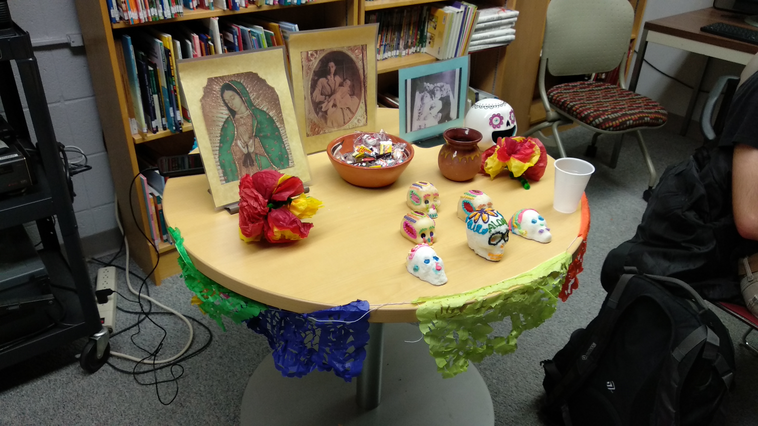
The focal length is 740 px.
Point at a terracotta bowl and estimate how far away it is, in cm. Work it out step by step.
Position in the image: (363, 171)
Opposite edges: (329, 157), (405, 169)
Size in pixels = √((405 - 329)² + (169 - 157)²) = 77 px
Actual size ≈ 19.5 cm
Distance = focal length × actual size / size in pixels = 740 × 19.5 / 77 = 187.4 cm
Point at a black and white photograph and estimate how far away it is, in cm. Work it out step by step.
Position in the image: (432, 99)
Opposite edges: (406, 130), (459, 68)
Size in pixels = √((459 - 406)² + (130 - 68)²) = 82 px
Actual size ≈ 23.1 cm
Distance = focal length × actual size / size in pixels = 740 × 23.1 / 82 = 208.5 cm
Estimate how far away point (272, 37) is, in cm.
265.4
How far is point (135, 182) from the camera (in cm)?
259.6
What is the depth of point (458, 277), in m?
1.60
